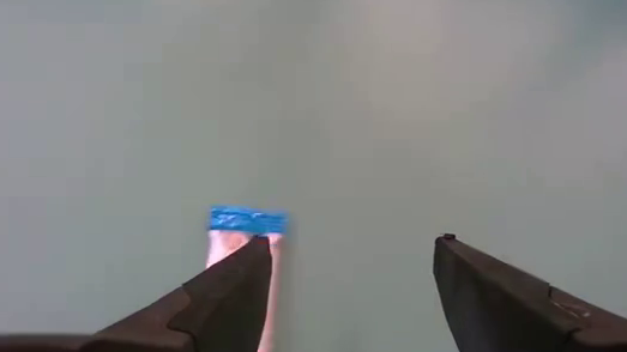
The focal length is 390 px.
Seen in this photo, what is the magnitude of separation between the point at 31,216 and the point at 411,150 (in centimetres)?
18.3

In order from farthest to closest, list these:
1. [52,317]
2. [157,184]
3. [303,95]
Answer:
[303,95], [157,184], [52,317]

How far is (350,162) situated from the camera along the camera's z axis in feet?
0.67

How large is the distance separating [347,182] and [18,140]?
0.15 m

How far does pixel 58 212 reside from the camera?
163mm

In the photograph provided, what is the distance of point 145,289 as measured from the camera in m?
0.15

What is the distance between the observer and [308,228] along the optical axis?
177mm

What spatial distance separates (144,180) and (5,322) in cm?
7.3

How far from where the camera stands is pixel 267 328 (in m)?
0.15

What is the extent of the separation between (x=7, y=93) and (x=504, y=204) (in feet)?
0.85

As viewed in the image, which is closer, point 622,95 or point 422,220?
point 422,220

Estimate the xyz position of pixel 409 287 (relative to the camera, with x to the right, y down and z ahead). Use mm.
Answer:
(42, 49, 167)

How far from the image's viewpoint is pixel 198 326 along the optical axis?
0.06 meters

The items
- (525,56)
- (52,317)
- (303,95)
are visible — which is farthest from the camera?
(525,56)

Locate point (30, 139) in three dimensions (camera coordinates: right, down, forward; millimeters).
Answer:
(-132, -17, 181)

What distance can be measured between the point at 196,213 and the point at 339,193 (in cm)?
6.8

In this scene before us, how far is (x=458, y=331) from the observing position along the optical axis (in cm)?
9.1

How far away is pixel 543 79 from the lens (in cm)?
28.1

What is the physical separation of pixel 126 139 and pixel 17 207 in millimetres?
53

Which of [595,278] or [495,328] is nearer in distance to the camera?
[495,328]

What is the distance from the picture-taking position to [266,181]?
0.19 metres

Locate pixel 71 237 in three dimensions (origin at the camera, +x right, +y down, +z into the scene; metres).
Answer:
(-0.099, 0.025, 0.157)

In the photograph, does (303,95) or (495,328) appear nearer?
(495,328)
